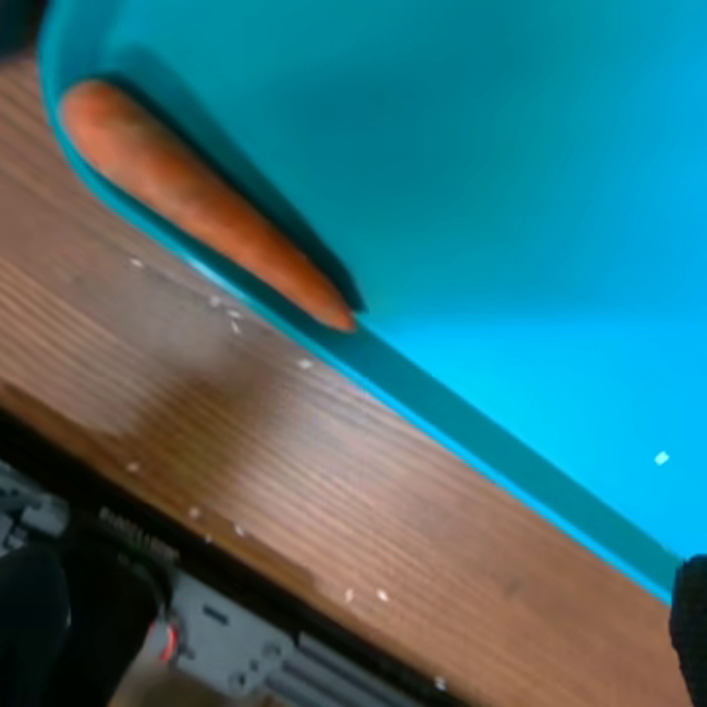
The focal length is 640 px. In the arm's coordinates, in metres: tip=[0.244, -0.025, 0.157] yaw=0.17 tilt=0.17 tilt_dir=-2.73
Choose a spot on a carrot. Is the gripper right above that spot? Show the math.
Carrot: pixel (130, 148)
Where the gripper would land: (443, 240)
Gap right in the image ≈ -0.105 m
Gap up in the image ≈ 0.033 m
Image right, in the arm's axes = (cos(yaw), sin(yaw)) = (cos(0.17), sin(0.17)) = (0.986, 0.169)
Image up, in the arm's axes = (-sin(yaw), cos(yaw)) = (-0.169, 0.986)
Move = gap right × image right + gap up × image up = -0.105 × (0.986, 0.169) + 0.033 × (-0.169, 0.986) = (-0.109, 0.015) m
Goal = tip + move = (0.244, -0.025) + (-0.109, 0.015) = (0.135, -0.010) m
Length of the move = √((-0.109)² + 0.015²) = 0.110 m
Lined up (within 0.02 m)? 0.110 ≥ 0.02, so no
